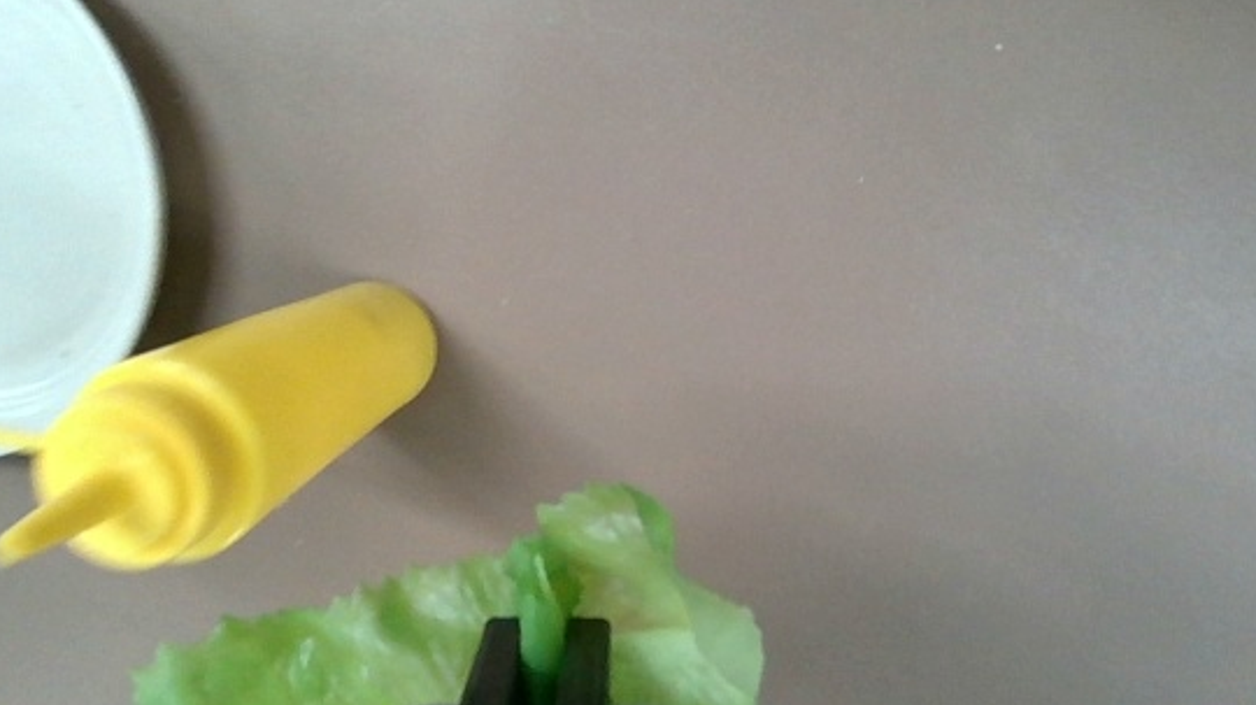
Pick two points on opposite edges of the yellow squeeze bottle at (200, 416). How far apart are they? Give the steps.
Physical size ≈ 4.5 cm
Edge pixels: (176, 344), (241, 534)
Size in pixels = √((241 − 176)² + (534 − 344)²) = 201 px
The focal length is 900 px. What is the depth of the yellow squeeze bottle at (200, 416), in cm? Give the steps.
Distance from the camera = focal length × physical size / size in pixels = 900 × 4.5 / 201 = 20.1 cm
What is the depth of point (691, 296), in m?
0.309
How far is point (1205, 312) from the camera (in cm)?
29.3
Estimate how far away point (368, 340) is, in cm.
27.3
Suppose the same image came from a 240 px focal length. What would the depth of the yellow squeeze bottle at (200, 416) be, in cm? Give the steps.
Distance from the camera = focal length × physical size / size in pixels = 240 × 4.5 / 201 = 5.4 cm
